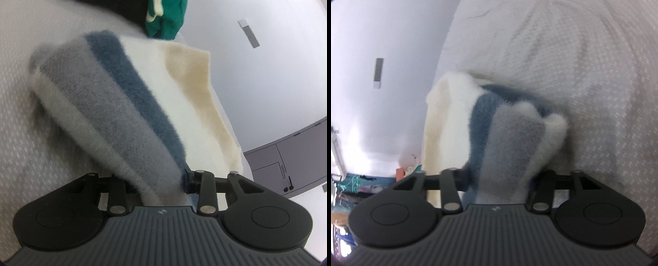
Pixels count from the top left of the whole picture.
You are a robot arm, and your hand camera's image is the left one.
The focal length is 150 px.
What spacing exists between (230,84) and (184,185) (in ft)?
5.631

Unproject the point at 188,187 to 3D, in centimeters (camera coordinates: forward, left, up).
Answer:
(10.8, -2.2, -4.4)

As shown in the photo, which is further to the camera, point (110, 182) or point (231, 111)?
point (231, 111)

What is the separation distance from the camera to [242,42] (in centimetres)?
126.5

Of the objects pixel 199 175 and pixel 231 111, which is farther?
pixel 231 111

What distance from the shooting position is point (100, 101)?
0.088m

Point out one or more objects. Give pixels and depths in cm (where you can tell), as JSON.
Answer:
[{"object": "grey cabinet", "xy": [286, 159], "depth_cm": 130.7}, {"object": "green garment", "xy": [165, 18], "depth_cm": 34.8}, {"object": "fuzzy sweater", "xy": [127, 102]}, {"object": "pale patterned bed cover", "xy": [24, 122]}]

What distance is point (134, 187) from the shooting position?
9.4cm

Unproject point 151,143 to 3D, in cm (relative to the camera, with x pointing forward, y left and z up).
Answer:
(10.2, 0.5, -0.9)

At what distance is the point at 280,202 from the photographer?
0.170 feet

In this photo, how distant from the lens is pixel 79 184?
0.265ft

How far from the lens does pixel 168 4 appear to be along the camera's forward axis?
320mm

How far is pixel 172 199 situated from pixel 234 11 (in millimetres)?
1811

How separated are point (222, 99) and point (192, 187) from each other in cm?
175.1

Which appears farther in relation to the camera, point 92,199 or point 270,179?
point 270,179

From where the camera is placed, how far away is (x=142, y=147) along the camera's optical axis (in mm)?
97

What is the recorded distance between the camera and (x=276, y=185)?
118.3cm

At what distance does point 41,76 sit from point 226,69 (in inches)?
68.12
